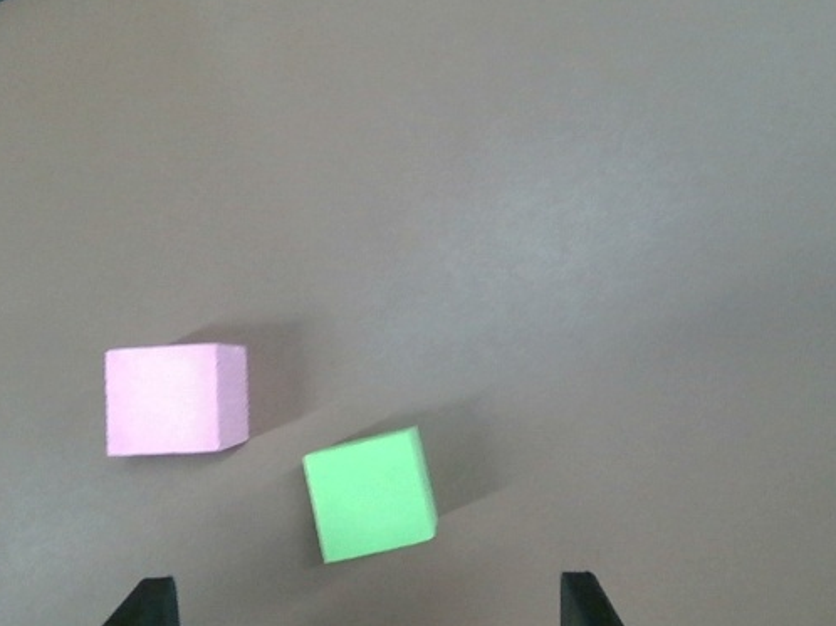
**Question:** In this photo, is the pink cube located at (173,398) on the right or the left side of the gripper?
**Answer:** Left.

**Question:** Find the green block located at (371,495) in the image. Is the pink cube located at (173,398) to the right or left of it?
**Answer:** Left.

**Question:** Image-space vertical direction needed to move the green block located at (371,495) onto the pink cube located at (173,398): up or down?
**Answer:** Up.

